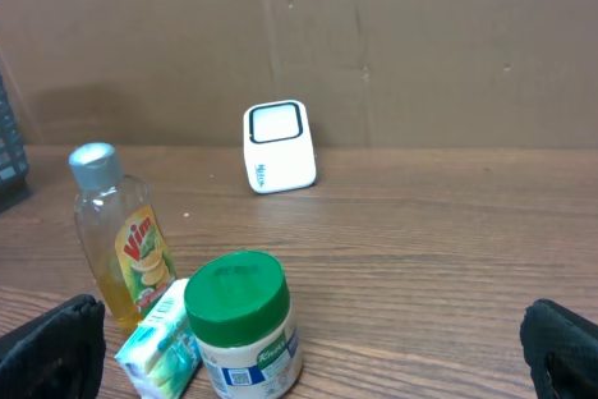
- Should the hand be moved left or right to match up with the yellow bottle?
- Left.
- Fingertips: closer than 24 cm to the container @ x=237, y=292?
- Yes.
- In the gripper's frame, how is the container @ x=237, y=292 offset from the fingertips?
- 5.7 cm left, 10.8 cm down, 13.1 cm forward.
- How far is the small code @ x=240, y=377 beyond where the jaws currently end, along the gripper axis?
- 10.8 cm.
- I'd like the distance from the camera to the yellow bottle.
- 29.5 cm.
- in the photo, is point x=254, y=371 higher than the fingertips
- No.
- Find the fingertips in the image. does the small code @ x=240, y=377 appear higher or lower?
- Lower.
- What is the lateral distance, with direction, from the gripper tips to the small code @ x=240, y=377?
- 5.4 cm left.
